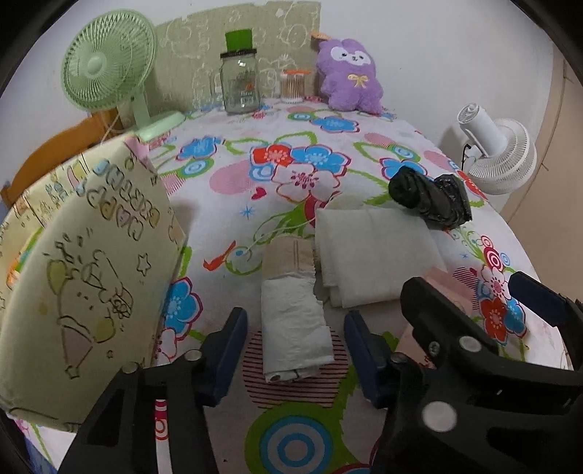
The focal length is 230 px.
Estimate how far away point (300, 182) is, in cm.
21.2
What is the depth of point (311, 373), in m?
0.097
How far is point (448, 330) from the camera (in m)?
0.059
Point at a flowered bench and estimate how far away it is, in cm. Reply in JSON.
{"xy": [255, 171], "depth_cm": 22.8}
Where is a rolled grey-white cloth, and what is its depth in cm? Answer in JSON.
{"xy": [293, 314], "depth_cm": 11.3}
